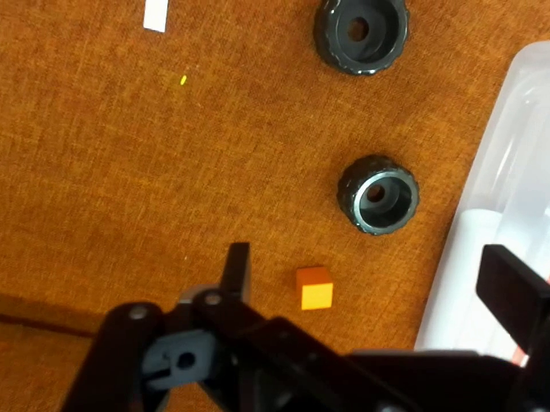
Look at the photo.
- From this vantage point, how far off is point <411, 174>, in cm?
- 31.5 cm.
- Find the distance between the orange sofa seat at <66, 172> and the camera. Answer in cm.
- 30.8 cm.
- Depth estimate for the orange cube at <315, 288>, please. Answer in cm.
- 34.9 cm.
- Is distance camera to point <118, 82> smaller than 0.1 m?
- No.
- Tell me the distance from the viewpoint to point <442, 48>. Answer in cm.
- 31.4 cm.
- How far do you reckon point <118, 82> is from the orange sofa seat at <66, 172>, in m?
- 0.076 m.
